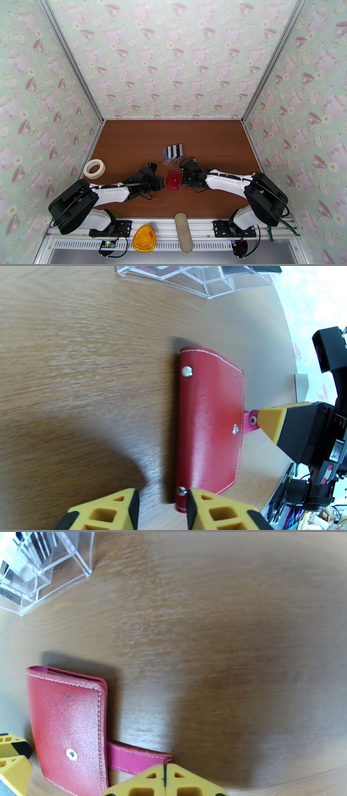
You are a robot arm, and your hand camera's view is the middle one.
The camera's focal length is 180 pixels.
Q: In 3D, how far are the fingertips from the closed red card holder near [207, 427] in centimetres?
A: 4.5 cm
